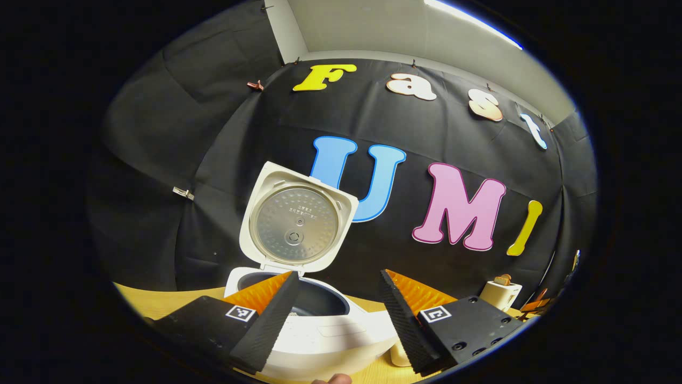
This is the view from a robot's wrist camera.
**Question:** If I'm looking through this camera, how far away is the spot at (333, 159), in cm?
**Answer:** around 60.4 centimetres

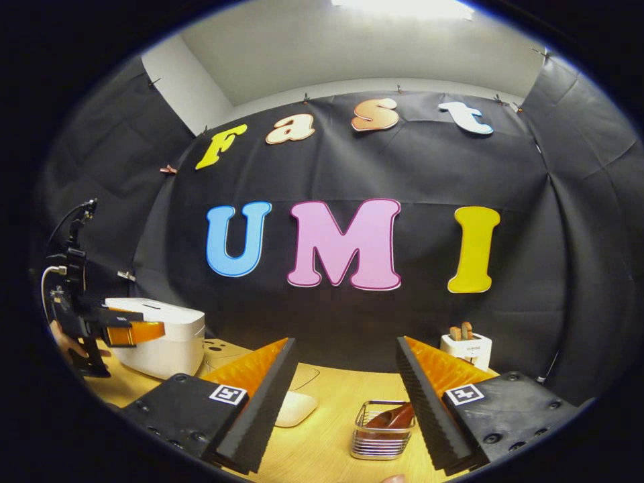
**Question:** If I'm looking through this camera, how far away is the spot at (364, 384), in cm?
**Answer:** around 49.8 centimetres

